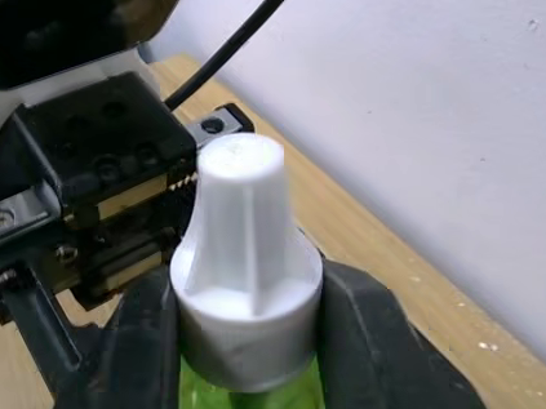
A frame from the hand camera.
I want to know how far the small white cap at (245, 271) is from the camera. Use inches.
Its depth is about 3.1 in.
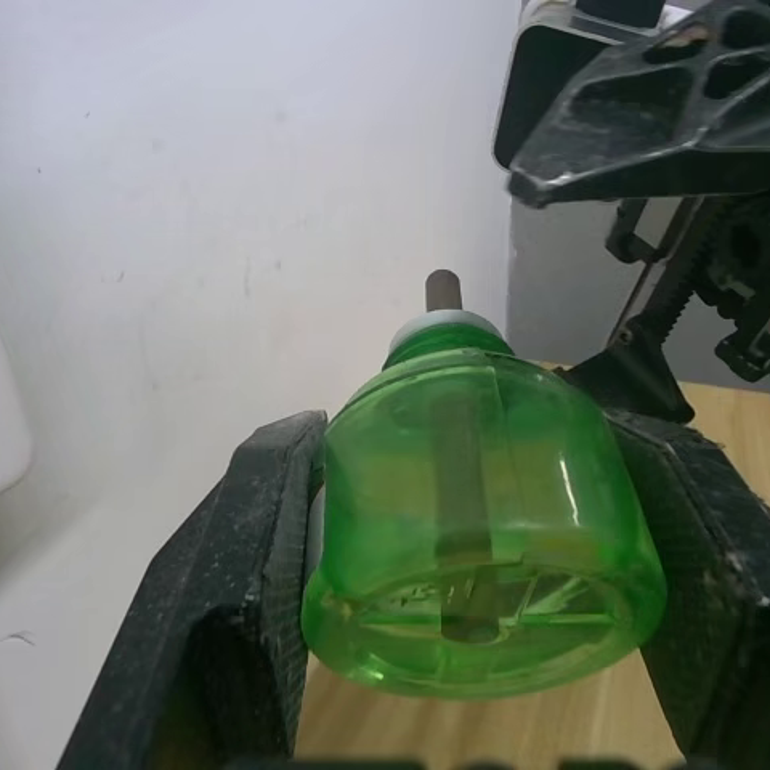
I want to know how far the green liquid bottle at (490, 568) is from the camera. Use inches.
Its depth is about 2.5 in.
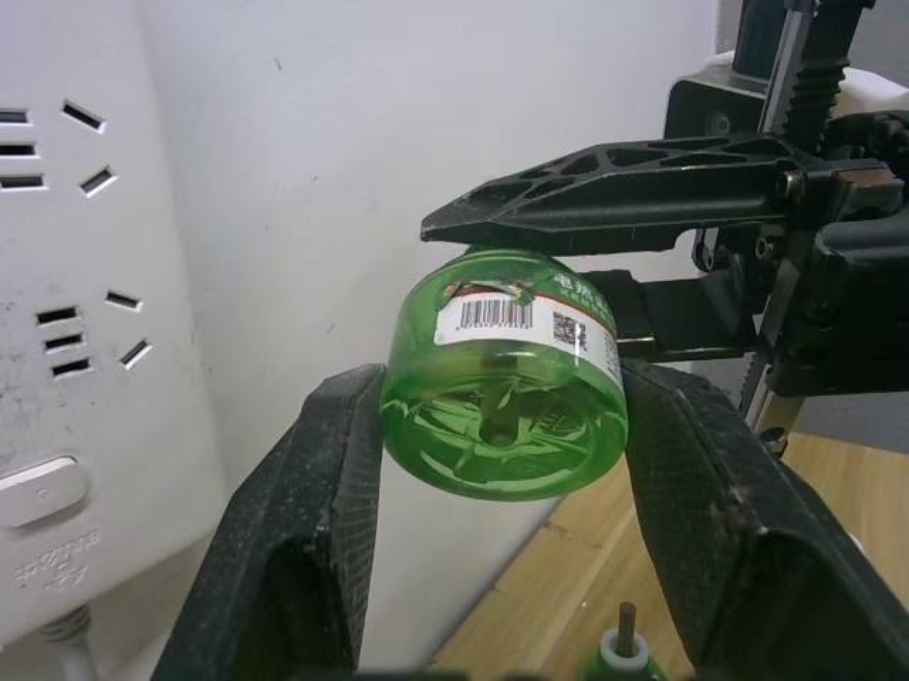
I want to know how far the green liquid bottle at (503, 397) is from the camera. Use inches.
Its depth is about 3.4 in.
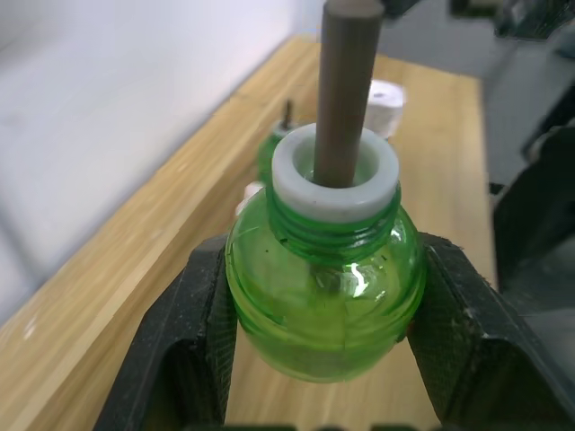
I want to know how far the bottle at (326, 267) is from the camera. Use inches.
Its depth is about 2.5 in.
